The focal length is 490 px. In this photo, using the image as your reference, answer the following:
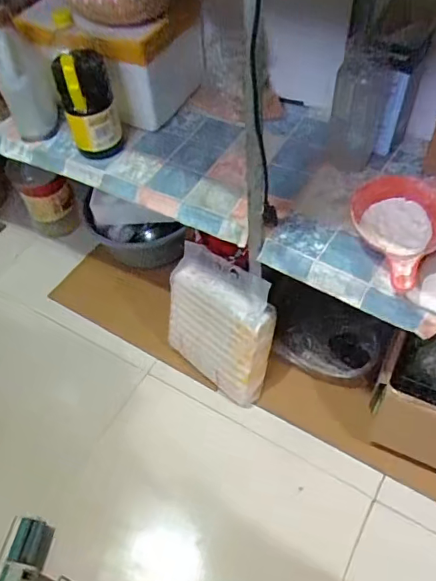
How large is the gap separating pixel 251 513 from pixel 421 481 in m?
0.365

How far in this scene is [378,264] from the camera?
2.755 ft

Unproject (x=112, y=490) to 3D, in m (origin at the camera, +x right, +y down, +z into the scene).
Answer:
(-0.232, 0.438, 1.060)

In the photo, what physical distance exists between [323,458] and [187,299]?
1.534ft

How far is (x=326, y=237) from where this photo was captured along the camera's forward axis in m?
0.885

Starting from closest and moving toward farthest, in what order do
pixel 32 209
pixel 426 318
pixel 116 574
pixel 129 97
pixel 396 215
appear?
pixel 426 318 → pixel 396 215 → pixel 116 574 → pixel 129 97 → pixel 32 209

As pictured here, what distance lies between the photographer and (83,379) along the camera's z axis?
1.255 metres

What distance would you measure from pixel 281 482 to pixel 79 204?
0.916 metres

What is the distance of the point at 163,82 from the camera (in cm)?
104.5

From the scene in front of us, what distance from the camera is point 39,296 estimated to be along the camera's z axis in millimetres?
1738

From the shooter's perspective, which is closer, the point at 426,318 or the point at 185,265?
the point at 426,318

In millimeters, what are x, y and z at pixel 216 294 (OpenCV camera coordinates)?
(-4, 8, 1078)

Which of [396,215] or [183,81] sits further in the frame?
[183,81]

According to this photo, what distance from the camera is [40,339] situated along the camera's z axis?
131.3 cm

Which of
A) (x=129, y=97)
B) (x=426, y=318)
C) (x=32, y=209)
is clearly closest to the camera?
(x=426, y=318)

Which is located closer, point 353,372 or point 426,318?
point 426,318

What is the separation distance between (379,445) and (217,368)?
0.395m

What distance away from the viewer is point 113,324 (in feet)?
4.328

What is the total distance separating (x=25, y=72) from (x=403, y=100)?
77.1 centimetres

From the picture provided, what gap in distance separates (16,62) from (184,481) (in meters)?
0.966

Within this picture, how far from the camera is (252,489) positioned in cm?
106.6

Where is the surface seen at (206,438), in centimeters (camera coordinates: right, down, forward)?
(-2.7, 34.3, 112.5)

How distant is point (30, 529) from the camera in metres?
0.980
